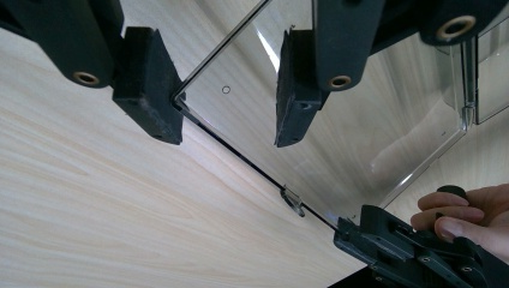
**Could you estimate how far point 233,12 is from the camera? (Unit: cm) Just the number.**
14.2

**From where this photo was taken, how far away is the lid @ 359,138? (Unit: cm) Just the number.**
23.9

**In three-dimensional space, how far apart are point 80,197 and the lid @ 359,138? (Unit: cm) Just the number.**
23.7

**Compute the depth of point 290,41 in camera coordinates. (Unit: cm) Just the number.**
7.1

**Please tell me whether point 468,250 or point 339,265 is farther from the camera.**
point 339,265

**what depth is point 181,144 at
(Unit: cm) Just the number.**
19.0

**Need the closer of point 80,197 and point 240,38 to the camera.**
point 240,38

